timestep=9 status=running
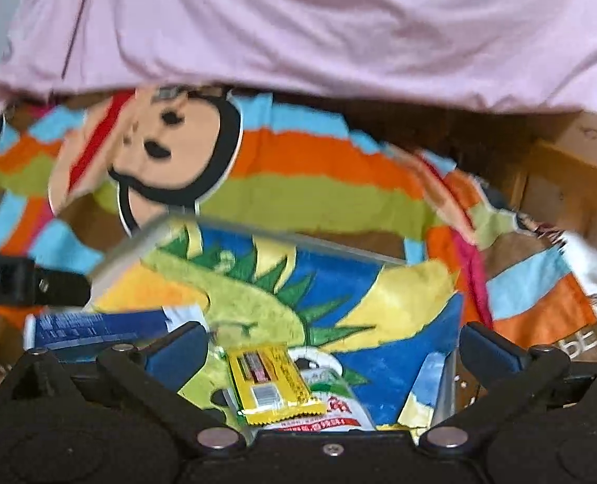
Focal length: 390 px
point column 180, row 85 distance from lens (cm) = 61.2
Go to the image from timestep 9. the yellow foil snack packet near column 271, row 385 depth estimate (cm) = 25.7
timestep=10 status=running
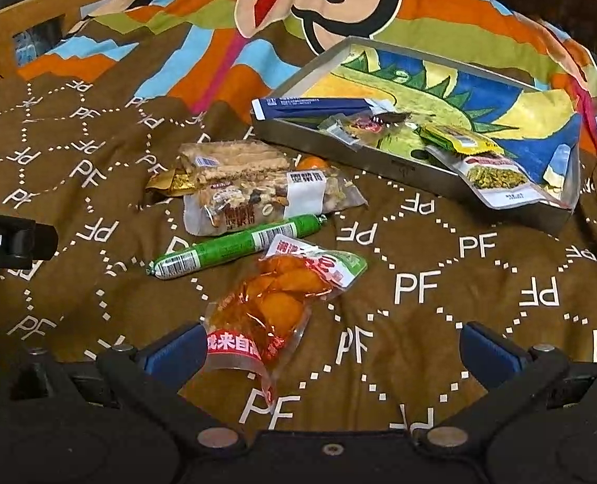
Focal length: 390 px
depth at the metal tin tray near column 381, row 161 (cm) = 36.3
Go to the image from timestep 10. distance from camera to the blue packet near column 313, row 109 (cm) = 42.6
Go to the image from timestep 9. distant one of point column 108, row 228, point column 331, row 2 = point column 331, row 2
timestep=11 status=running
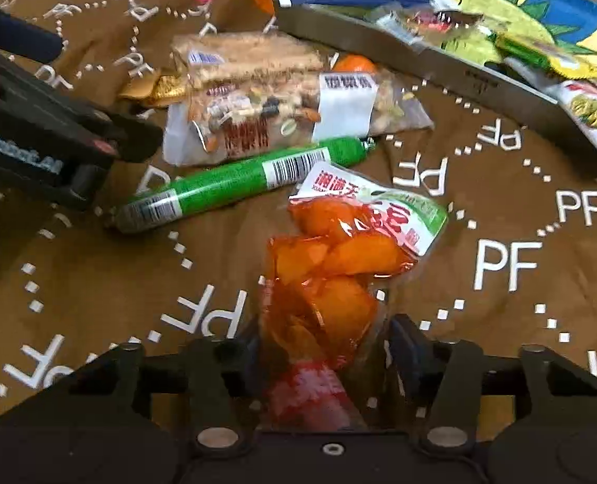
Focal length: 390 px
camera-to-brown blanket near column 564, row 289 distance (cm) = 14.7
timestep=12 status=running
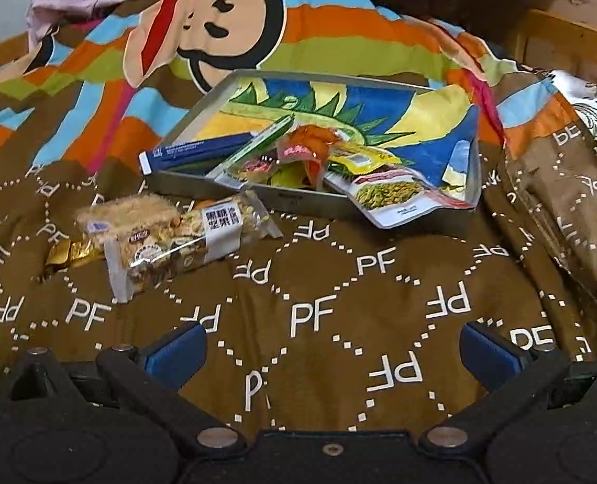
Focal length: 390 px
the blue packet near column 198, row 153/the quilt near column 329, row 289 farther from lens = blue packet
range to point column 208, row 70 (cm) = 55.9
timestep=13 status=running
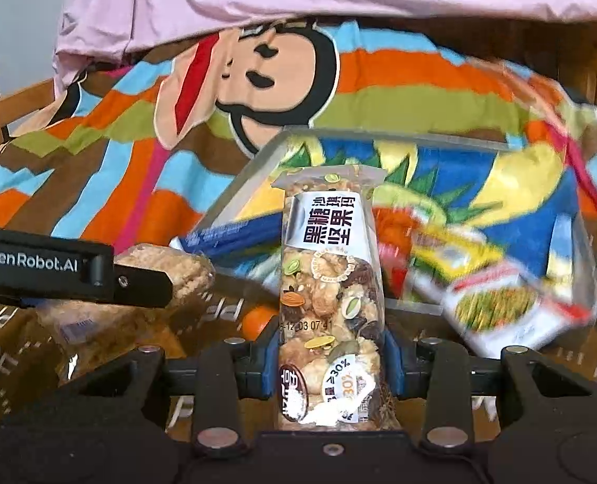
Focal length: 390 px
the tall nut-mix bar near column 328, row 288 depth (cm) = 12.7
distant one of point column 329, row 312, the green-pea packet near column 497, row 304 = green-pea packet near column 497, row 304
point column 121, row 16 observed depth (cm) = 70.3
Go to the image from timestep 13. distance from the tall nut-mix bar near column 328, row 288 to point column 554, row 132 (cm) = 46.0
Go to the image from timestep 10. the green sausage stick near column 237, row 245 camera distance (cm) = 29.1
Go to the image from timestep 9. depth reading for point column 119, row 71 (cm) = 65.1
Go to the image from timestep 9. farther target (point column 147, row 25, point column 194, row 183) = point column 147, row 25
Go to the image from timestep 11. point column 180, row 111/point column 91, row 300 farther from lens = point column 180, row 111
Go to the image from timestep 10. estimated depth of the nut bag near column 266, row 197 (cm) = 31.2
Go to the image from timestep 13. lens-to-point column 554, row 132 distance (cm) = 41.5
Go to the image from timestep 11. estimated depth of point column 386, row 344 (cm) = 15.1
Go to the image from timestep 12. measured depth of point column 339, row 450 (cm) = 5.5
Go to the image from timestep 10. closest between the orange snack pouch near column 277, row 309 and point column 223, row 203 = orange snack pouch near column 277, row 309
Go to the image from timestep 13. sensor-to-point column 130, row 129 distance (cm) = 52.0
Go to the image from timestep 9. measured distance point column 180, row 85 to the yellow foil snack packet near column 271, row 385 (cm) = 54.2
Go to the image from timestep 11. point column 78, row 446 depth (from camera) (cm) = 5.0
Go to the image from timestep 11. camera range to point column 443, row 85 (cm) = 24.9
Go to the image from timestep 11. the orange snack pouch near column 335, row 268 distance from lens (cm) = 14.9
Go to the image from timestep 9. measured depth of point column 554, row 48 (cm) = 44.3
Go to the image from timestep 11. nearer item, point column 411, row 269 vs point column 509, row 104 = point column 411, row 269
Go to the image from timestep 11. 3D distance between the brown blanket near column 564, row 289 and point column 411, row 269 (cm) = 7.4
